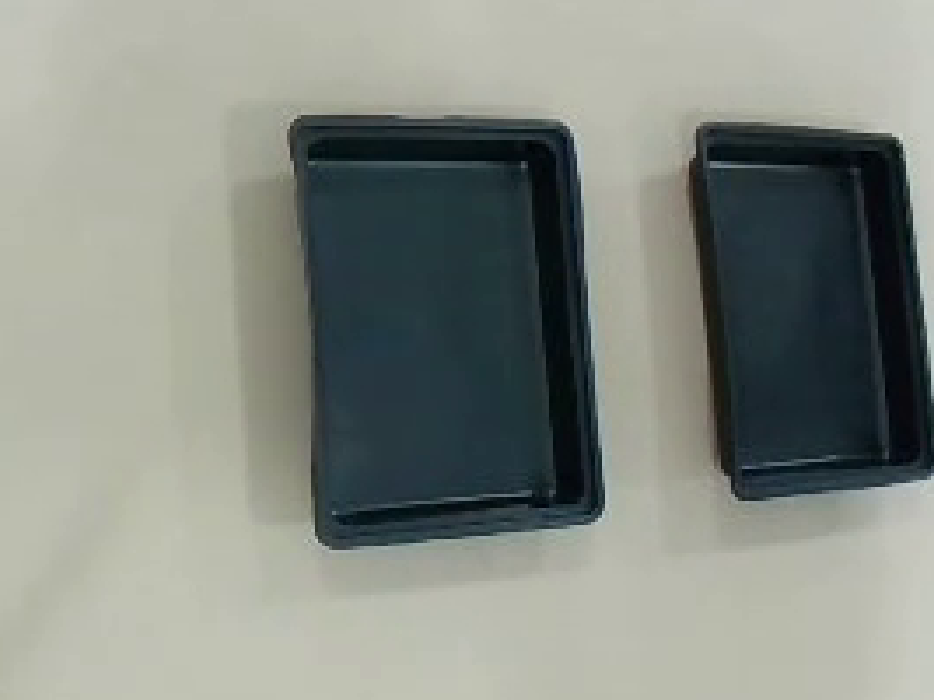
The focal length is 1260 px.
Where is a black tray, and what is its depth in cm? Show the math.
Pixel: (456, 425)
Edge pixels: (314, 333), (586, 316)
Size in pixels = sqrt((586 - 314)^2 + (333 - 316)^2) = 273 px
Real size ≈ 12.8 cm
Distance = focal length * real size / size in pixels = 1260 * 12.8 / 273 = 59.1 cm
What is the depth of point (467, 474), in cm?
59.3
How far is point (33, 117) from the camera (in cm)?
53.3
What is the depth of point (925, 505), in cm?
67.7
